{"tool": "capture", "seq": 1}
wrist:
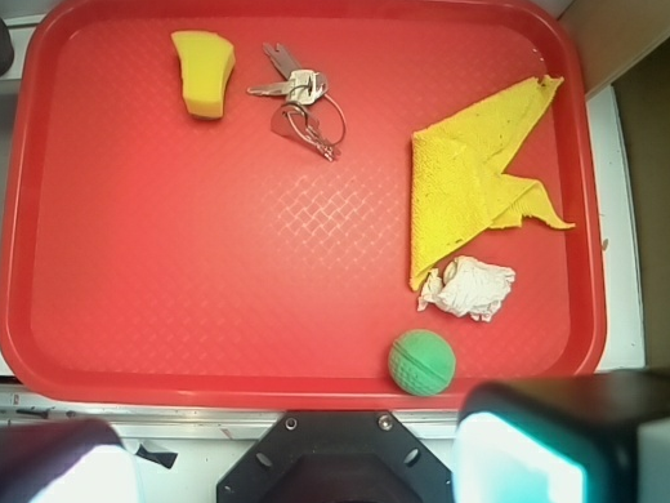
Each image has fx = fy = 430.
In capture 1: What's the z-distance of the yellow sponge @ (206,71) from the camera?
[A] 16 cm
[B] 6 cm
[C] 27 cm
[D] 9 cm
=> C
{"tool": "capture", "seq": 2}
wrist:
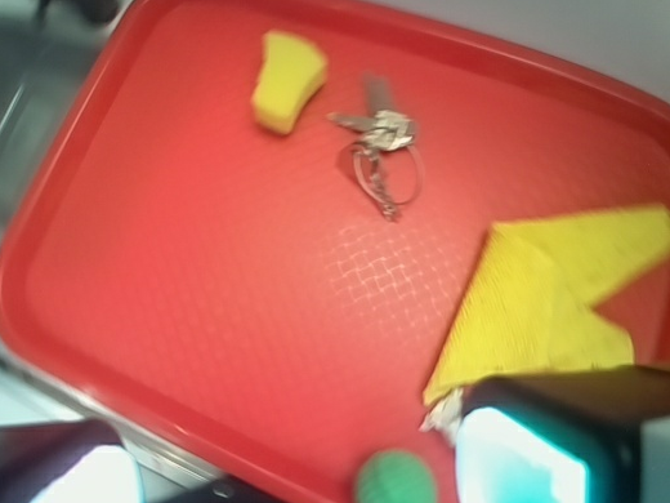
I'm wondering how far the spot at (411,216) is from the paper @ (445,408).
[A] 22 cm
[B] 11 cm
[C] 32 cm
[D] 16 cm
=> B
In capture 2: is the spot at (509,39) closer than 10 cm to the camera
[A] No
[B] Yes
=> A
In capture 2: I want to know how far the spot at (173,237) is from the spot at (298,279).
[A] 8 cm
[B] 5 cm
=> A
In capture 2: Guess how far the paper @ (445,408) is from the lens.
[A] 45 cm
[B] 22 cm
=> B
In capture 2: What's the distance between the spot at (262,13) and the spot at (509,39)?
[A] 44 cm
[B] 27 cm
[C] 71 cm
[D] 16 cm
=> D
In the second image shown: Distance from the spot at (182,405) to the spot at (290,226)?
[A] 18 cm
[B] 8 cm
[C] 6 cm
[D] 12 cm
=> D
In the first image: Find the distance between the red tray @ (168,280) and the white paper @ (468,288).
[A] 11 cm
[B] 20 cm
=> B
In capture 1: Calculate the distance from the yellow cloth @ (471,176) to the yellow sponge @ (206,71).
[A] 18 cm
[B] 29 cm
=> A
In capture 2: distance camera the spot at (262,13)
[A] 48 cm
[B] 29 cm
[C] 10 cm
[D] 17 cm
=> B
